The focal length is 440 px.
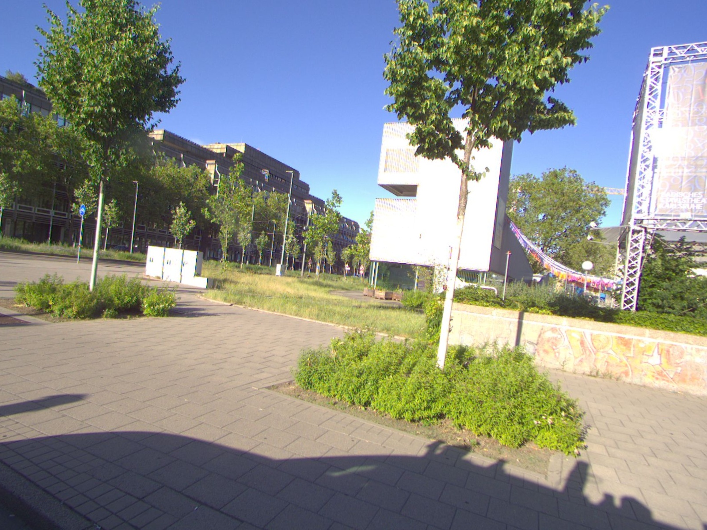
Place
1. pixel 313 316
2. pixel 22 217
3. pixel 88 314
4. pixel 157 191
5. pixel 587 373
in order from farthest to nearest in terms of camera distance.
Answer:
pixel 157 191
pixel 22 217
pixel 313 316
pixel 587 373
pixel 88 314

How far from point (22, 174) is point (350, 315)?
51.8 meters

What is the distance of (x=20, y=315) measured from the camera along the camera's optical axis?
23.3ft

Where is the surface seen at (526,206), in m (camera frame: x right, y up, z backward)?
(31.29, 10.24, -81.66)

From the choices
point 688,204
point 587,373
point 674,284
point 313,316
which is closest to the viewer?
point 587,373

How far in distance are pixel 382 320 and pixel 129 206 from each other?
199 feet

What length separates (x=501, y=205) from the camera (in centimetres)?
3355

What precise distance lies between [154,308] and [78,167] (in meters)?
61.5

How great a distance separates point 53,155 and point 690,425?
70726 mm

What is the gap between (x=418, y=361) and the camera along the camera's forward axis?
5.99 meters

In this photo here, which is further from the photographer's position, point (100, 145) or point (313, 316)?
point (313, 316)

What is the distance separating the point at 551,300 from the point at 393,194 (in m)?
25.4

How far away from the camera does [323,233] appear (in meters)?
36.4

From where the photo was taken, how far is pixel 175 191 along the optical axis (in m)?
72.4

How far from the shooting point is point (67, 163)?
5690 cm

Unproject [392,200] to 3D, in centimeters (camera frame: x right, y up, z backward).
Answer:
(310, 501, -3562)

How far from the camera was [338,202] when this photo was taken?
126 ft

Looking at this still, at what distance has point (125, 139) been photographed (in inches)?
344

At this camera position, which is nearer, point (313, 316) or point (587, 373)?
point (587, 373)

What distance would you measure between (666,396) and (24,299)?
37.3ft

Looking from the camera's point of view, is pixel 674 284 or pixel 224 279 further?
pixel 224 279

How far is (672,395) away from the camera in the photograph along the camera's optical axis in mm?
7139

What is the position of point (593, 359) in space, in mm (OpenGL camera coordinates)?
(4229, -1617, -7938)
